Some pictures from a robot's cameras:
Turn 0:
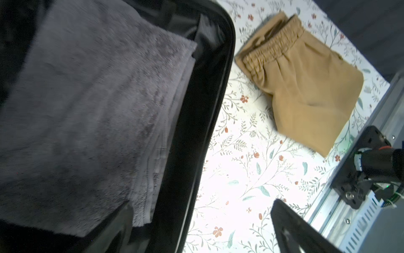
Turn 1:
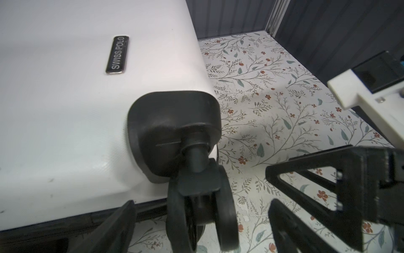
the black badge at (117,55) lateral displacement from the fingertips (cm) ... left 7.5
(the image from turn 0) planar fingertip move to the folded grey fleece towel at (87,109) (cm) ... left 16.1 and up 1.7
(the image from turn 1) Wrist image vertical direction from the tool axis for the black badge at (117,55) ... up
